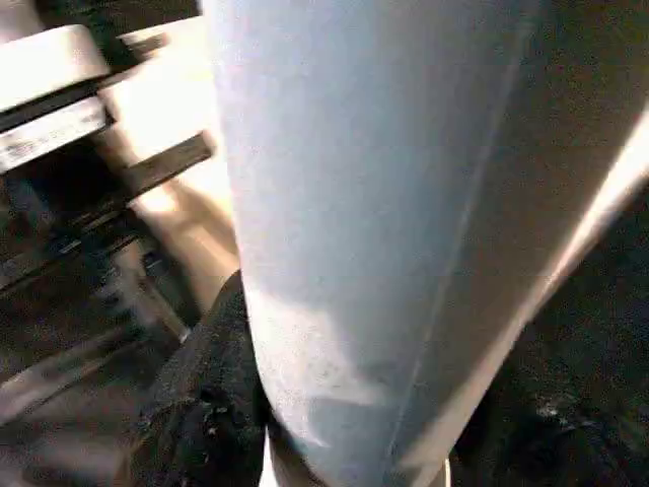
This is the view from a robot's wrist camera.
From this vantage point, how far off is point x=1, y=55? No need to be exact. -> Roughly 14 centimeters.
